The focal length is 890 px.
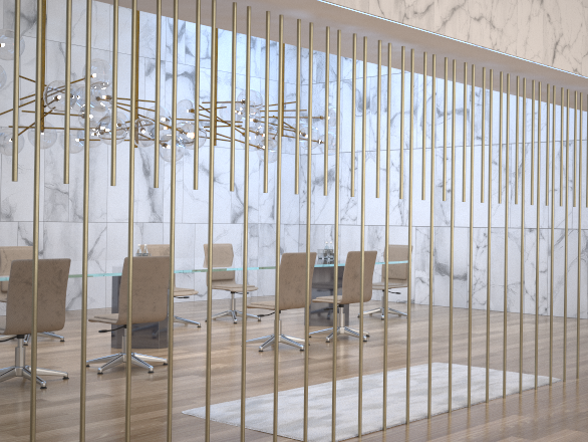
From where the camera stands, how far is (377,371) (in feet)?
25.7

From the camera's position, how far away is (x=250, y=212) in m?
15.2

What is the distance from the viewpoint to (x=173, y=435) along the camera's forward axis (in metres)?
5.50

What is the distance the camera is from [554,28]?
6.57 meters

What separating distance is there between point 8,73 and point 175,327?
4.19 metres

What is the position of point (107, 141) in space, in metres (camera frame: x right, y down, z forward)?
(-1.75, -0.76, 8.57)

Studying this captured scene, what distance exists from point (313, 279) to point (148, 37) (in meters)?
4.99

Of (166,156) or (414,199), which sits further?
(414,199)

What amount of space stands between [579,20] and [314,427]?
149 inches

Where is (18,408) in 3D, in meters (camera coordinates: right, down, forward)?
(-1.89, 1.29, 6.30)

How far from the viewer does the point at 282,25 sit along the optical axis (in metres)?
4.91

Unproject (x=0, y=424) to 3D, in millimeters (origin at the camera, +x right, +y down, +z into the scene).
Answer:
(-1854, 1289, 5815)

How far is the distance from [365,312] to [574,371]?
4650 millimetres

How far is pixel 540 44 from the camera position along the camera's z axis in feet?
21.1

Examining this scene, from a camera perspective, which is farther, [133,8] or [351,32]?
[351,32]

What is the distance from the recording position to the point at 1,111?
1208 cm

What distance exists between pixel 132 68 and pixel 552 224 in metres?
4.14

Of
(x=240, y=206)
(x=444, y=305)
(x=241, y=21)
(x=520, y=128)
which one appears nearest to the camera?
(x=241, y=21)

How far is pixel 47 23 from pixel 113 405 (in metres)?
7.63

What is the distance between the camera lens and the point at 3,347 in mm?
9240

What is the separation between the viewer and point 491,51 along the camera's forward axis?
6042 mm

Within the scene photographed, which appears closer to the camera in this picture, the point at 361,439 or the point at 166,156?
the point at 361,439

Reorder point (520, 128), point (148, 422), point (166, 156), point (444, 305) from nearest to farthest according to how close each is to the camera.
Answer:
point (148, 422), point (166, 156), point (520, 128), point (444, 305)
